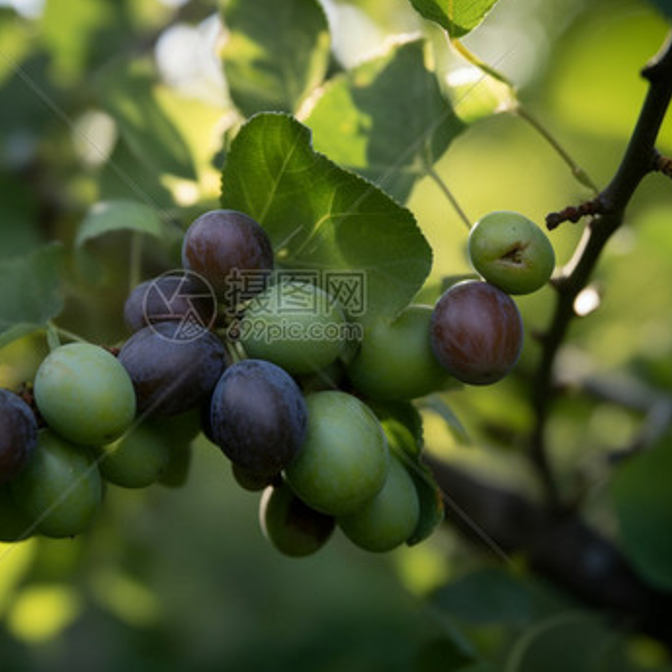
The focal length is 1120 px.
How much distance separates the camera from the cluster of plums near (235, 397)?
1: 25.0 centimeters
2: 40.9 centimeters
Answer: 1
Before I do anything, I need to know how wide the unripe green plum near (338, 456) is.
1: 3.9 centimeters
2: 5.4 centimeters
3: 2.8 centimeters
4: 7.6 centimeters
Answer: 3
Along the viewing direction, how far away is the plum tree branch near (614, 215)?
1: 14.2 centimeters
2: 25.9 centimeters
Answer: 2
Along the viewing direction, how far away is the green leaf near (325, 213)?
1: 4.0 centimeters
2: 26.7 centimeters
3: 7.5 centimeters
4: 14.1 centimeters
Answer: 2
